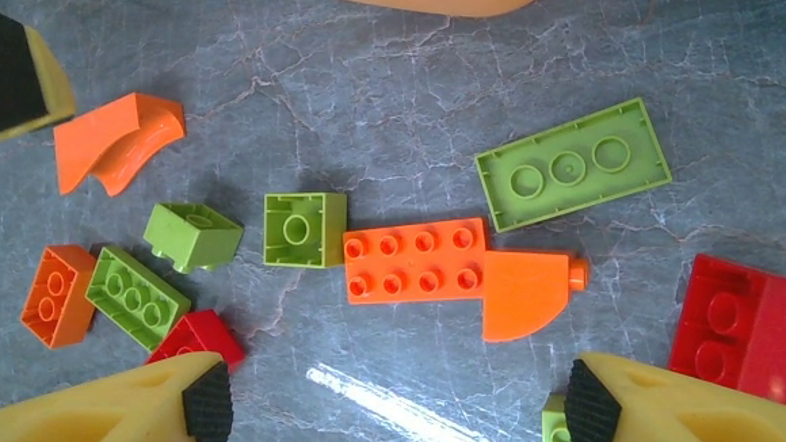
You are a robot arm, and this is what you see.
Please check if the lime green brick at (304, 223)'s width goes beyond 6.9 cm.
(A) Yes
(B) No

B

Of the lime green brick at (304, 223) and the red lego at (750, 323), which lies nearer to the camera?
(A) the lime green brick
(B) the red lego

B

